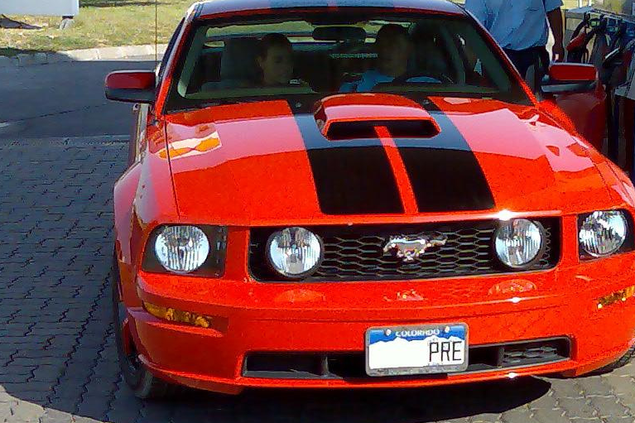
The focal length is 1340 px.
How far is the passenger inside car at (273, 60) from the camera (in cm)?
615.2
